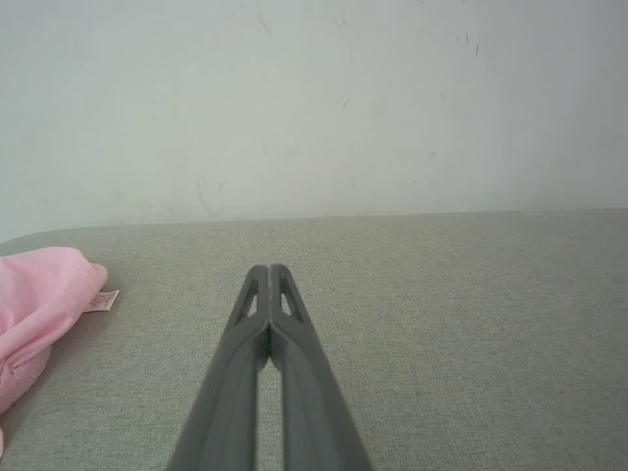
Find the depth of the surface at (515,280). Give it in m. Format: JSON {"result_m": 0.331}
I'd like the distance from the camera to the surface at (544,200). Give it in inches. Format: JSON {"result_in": 25.1}
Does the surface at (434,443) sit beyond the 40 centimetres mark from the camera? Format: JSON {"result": false}
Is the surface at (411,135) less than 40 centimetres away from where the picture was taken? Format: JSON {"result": false}
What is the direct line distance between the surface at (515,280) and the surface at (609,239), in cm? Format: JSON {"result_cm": 19.1}
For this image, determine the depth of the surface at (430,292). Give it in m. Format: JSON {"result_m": 0.310}
